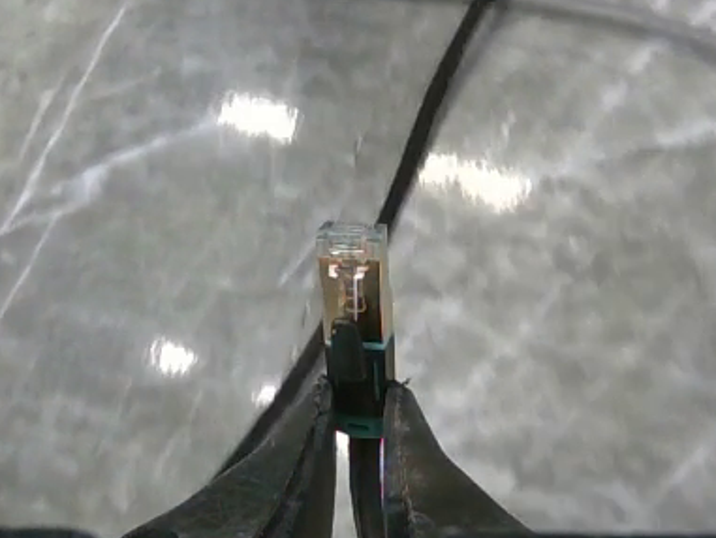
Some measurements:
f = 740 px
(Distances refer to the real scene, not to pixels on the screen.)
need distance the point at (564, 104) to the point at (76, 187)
209 mm
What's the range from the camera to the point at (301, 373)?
293 mm
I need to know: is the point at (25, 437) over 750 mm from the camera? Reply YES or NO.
NO
